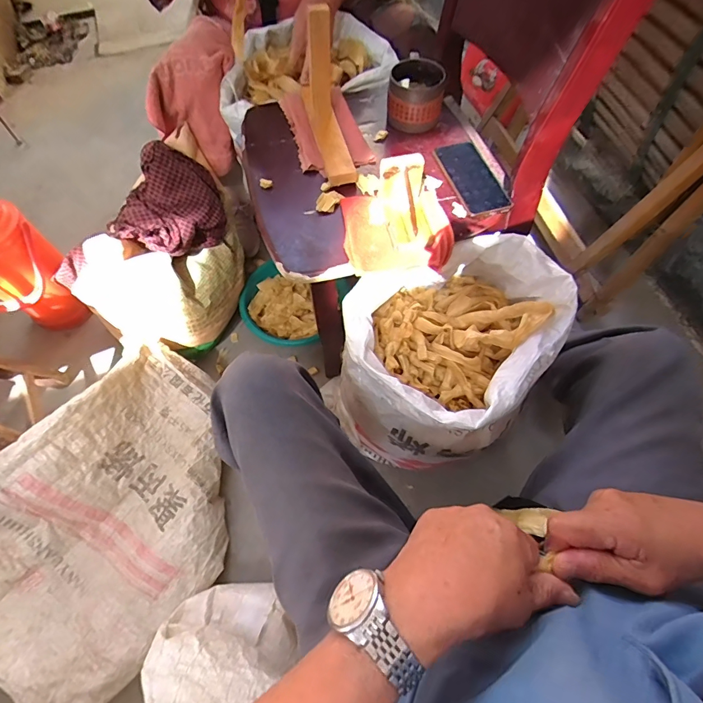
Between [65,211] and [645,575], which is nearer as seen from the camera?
[645,575]

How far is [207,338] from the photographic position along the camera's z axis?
3.125 feet

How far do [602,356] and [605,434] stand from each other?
13.3 centimetres

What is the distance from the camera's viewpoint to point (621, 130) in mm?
942

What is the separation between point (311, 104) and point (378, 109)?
0.15 metres

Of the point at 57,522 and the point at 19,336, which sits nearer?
the point at 57,522

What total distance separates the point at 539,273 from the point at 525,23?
1.119 ft

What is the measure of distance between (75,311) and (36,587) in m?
0.61

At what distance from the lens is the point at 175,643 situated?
0.60 m

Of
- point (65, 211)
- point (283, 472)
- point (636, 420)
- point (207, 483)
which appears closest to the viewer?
point (283, 472)

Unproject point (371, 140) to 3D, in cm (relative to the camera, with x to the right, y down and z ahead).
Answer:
(3.7, -38.0, 73.7)

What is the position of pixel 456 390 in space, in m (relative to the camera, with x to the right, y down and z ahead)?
(0.162, 0.060, 0.631)

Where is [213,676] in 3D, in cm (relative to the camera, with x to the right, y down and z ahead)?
(-18.8, 44.4, 55.7)

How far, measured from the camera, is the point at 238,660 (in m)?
0.57

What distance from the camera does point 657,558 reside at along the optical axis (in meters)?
0.29

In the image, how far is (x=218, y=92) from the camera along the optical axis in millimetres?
830

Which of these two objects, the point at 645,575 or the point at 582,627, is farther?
the point at 645,575

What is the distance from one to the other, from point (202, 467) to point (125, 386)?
22.1 centimetres

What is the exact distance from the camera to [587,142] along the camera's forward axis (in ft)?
3.59

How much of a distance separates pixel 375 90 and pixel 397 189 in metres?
0.34

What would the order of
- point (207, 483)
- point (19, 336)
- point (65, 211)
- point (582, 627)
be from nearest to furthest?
point (582, 627), point (207, 483), point (19, 336), point (65, 211)

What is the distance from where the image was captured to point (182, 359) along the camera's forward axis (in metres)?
0.90

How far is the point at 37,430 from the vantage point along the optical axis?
28.53 inches
